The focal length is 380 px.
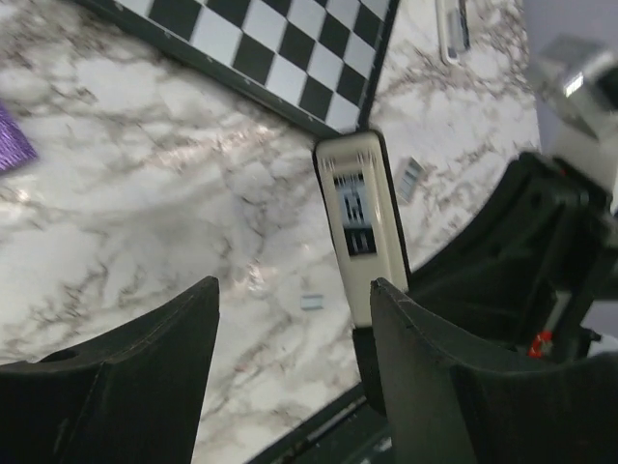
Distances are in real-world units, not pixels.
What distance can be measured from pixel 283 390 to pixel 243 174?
22.1 cm

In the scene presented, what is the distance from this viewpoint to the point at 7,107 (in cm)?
25.6

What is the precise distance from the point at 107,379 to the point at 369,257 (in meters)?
0.128

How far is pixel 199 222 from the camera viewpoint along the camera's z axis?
33.3 centimetres

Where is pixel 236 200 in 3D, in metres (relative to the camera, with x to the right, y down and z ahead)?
(-0.070, -0.033, 0.352)

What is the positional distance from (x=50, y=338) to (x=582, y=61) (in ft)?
1.184

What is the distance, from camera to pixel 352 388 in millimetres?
441

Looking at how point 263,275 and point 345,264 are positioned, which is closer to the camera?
point 345,264

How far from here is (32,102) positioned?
263mm

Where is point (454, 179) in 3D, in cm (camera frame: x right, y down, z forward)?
(20.2, -8.1, 53.3)

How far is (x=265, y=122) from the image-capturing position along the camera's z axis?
365 millimetres

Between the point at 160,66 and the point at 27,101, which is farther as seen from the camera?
the point at 160,66

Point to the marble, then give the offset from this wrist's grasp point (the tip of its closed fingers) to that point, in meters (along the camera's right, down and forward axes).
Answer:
[311,302], offset (0.006, 0.051, 0.254)

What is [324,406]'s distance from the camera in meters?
0.420

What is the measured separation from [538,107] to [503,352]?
0.729 m

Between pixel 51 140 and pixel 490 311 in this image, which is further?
pixel 51 140

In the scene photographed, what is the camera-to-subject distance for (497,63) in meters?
0.586

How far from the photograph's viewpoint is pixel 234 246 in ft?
1.157

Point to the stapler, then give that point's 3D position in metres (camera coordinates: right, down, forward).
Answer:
[359,227], at (0.022, -0.004, 0.174)
